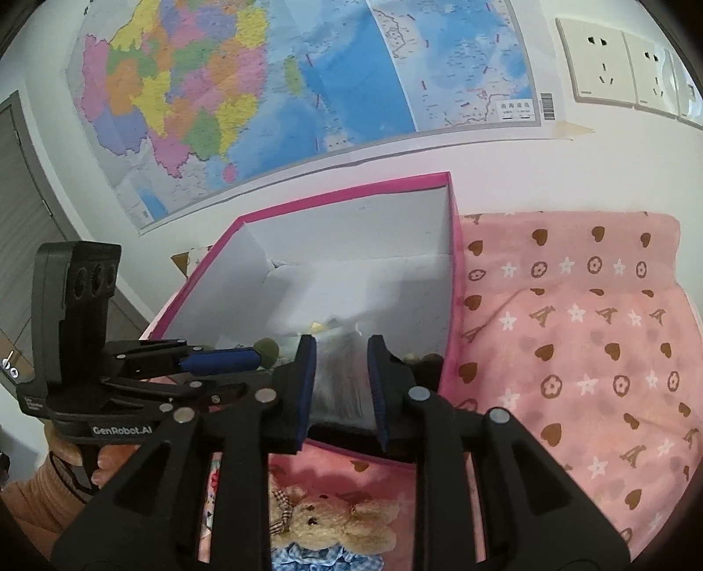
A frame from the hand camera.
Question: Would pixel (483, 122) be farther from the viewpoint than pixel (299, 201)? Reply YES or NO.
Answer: NO.

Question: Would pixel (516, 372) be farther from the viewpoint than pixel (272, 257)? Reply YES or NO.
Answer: NO.

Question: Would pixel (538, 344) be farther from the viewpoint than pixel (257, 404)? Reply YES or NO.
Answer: YES.

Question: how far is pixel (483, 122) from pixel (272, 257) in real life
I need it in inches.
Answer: Approx. 13.5 inches.

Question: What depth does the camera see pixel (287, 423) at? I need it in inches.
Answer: Approx. 2.8 inches.

